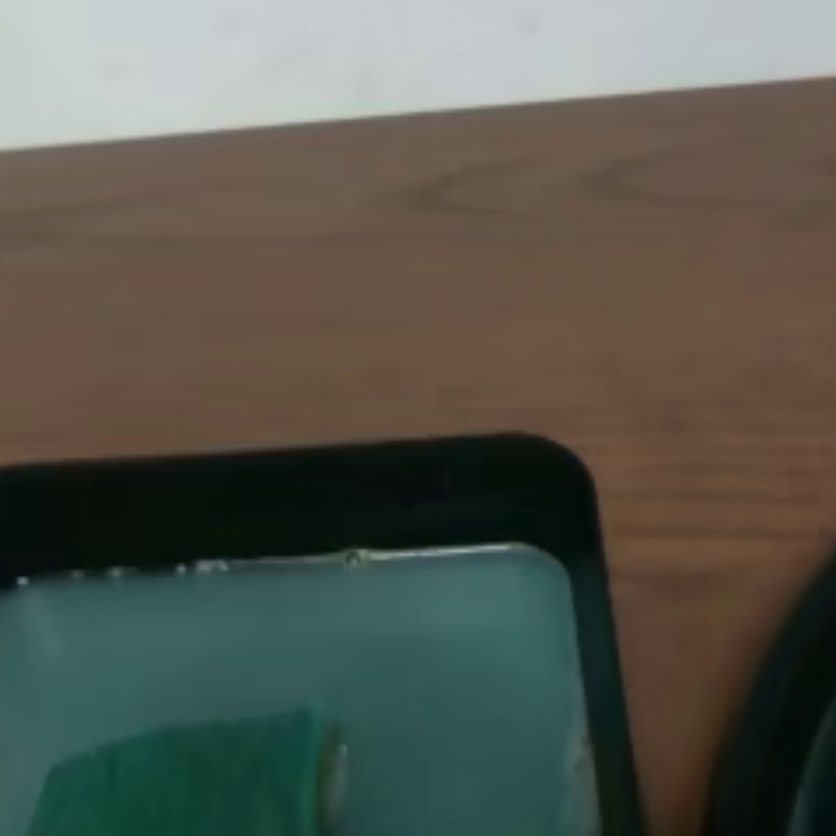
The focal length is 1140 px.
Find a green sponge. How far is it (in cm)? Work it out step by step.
Position in the image: (173, 823)
Edge pixels: (36, 811), (320, 811)
Size in pixels = 320 − 36 = 284 px
Real size ≈ 6.1 cm
Depth = focal length × real size ÷ size in pixels = 1140 × 6.1 ÷ 284 = 24.5 cm
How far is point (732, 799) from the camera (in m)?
0.25
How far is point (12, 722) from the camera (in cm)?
29.3
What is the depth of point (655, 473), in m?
0.36
